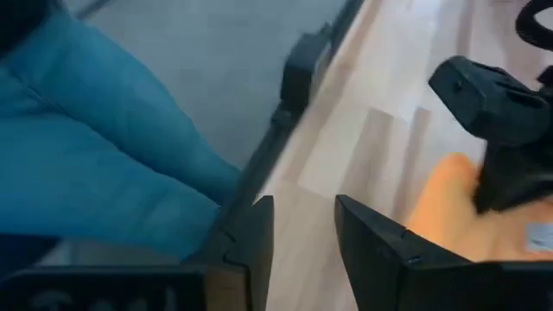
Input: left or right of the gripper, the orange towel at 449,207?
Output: right
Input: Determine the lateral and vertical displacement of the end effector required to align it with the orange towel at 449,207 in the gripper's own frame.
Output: It's 122 mm right and 57 mm down.
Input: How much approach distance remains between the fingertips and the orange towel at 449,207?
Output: Something like 93 mm.
